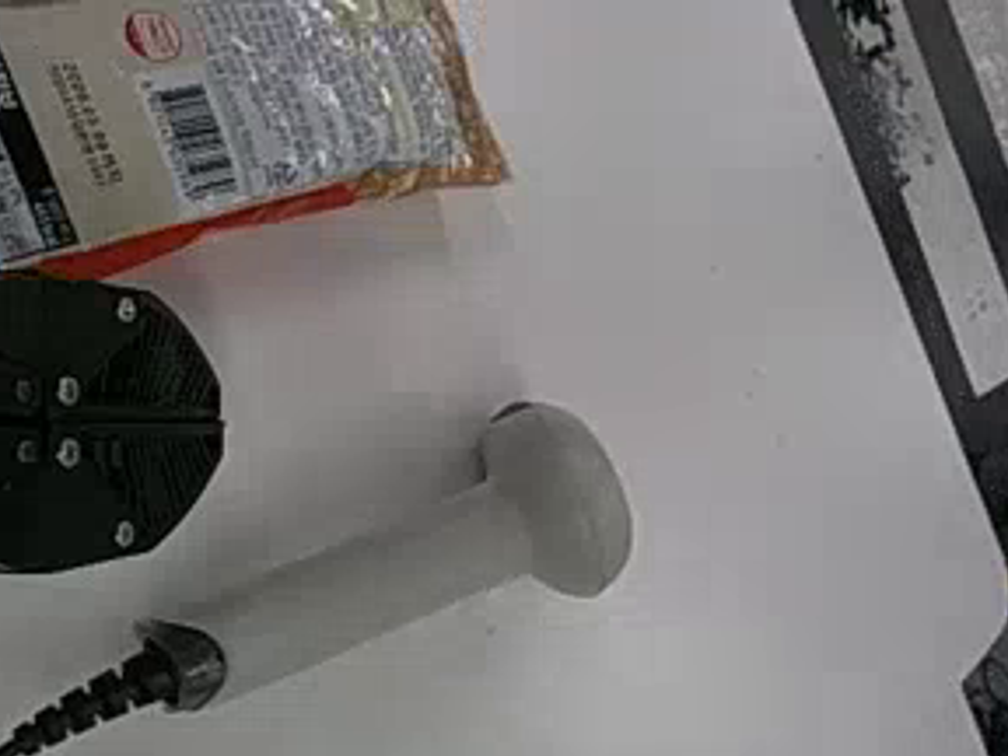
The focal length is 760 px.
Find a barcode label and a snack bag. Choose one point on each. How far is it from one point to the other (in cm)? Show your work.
Barcode label: at (201, 159), depth ≈ 22.5 cm
Snack bag: at (50, 131), depth ≈ 20.4 cm
Difference in the image plane ≈ 3.4 cm
Depth difference = 22.5 - 20.4 = 2.1 cm
Total distance = √(difference in the image plane² + depth difference²) = √(3.4² + 2.1²) = 4.0 cm
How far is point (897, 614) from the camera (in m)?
0.42
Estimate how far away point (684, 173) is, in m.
0.40
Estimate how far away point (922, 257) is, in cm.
204.9
